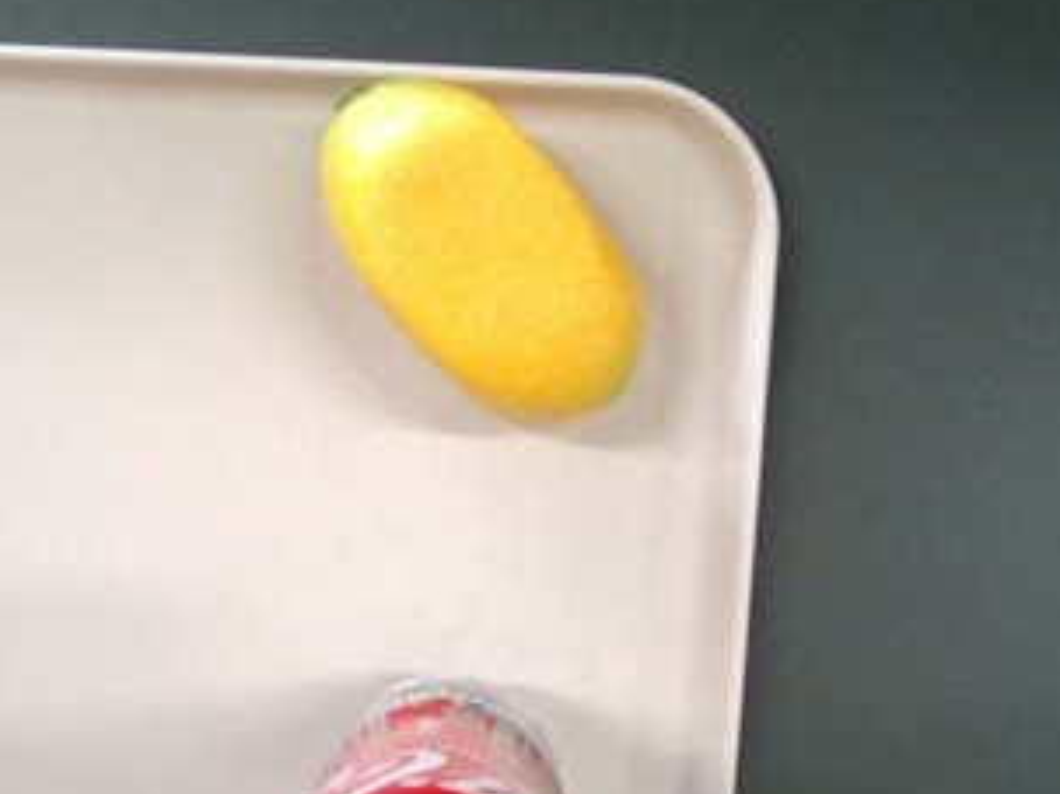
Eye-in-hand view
The width of the lemon seen at (467, 229) is 0.045 metres.
The longest side of the lemon seen at (467, 229) is approximately 0.083 metres.
